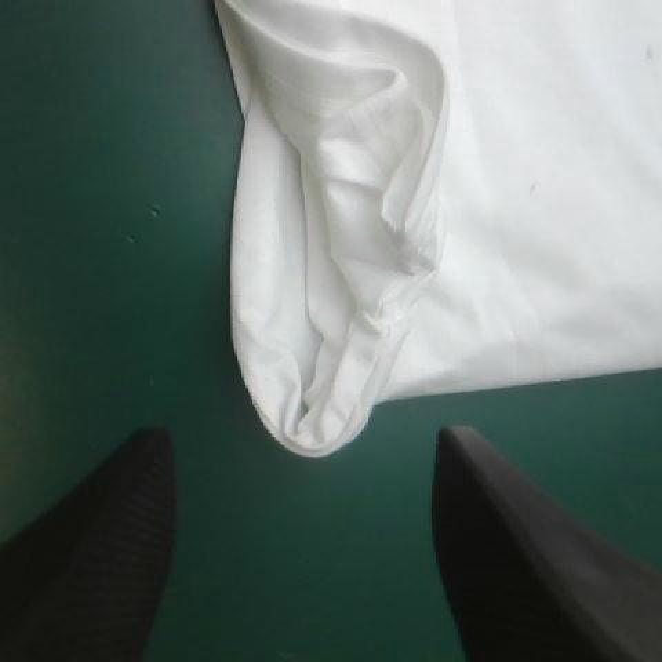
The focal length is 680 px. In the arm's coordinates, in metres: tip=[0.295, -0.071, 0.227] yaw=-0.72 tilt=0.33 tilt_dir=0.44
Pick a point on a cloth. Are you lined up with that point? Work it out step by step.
Cloth: pixel (494, 193)
Where the gripper would land: (261, 366)
Gap right in the image ≈ 0.094 m
Gap up in the image ≈ 0.060 m
Image right, in the arm's axes = (cos(yaw), sin(yaw)) = (cos(-0.72), sin(-0.72)) = (0.752, -0.659)
Image up, in the arm's axes = (-sin(yaw), cos(yaw)) = (0.659, 0.752)
Move = gap right · image right + gap up · image up = 0.094 · (0.752, -0.659) + 0.060 · (0.659, 0.752) = (0.110, -0.017) m
New position = tip + move = (0.295, -0.071) + (0.110, -0.017) = (0.405, -0.088) m
Length of the move = √(0.110² + (-0.017)²) = 0.111 m
Lined up (within 0.02 m)? 0.111 ≥ 0.02, so no
